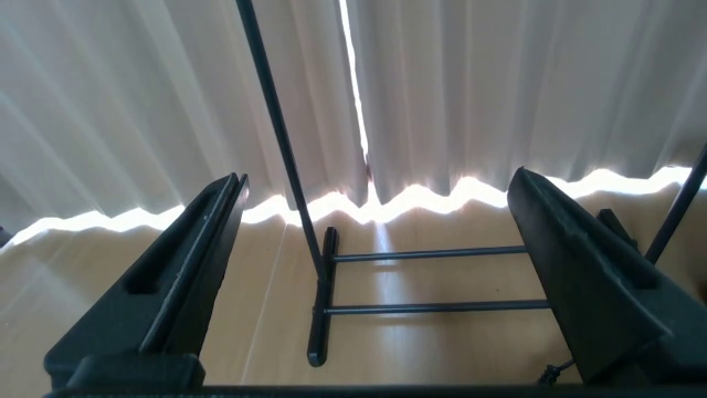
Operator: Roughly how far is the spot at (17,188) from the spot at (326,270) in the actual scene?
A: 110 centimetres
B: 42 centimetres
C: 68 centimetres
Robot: A
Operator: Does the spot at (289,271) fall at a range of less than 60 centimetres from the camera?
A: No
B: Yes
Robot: A
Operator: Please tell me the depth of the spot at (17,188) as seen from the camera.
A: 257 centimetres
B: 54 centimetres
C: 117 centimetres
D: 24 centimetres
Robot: C
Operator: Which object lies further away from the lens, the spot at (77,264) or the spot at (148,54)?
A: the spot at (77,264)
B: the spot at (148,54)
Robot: A
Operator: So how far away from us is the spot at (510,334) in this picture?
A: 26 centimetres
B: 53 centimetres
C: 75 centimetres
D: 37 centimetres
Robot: C
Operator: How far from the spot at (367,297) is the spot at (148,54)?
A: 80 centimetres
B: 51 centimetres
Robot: A
